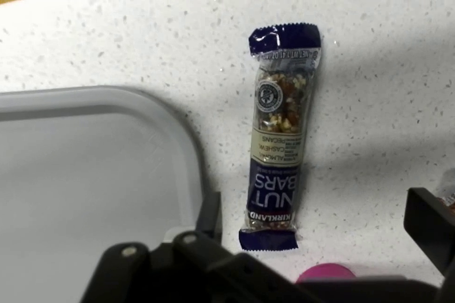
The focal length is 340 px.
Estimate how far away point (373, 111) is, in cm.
24.0
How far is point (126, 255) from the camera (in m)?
0.104
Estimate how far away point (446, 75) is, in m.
0.233
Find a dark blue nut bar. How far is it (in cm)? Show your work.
Location: (276, 150)
Opposite edges: (275, 250), (286, 23)
Size in pixels = √((286 − 275)² + (250 − 23)²) = 227 px
Real size ≈ 16.1 cm
Distance = focal length × real size / size in pixels = 340 × 16.1 / 227 = 24.1 cm
